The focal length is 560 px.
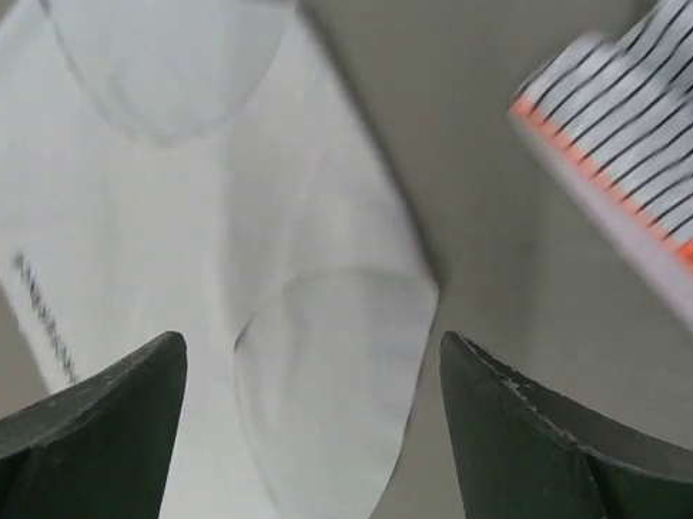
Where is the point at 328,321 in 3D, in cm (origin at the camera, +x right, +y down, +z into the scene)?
(-0.8, 2.7, 24.1)

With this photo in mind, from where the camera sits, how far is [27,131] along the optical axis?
0.291m

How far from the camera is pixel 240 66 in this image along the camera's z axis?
0.244 meters

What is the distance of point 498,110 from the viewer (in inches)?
8.26

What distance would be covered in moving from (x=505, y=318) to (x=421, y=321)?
0.033m

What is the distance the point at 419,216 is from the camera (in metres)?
0.224

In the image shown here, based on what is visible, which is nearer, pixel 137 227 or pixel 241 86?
pixel 241 86

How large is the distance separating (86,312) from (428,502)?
0.639 feet

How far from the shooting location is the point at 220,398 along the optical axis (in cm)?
26.4

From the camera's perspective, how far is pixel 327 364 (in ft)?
0.797

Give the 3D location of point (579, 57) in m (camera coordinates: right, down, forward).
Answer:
(0.074, -0.064, 0.179)

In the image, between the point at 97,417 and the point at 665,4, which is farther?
the point at 665,4

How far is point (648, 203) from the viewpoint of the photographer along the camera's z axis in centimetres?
18.8

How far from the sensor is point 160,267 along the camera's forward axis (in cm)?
26.9

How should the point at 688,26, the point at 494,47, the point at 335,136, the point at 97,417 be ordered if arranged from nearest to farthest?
the point at 97,417, the point at 688,26, the point at 494,47, the point at 335,136

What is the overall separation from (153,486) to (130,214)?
18.6 centimetres

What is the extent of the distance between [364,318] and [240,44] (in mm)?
131

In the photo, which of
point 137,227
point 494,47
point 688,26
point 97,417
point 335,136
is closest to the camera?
point 97,417

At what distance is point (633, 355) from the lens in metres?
0.201

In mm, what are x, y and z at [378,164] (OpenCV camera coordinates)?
(13, -38, 227)

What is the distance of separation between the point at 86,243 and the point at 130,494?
0.702ft

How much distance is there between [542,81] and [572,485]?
145mm
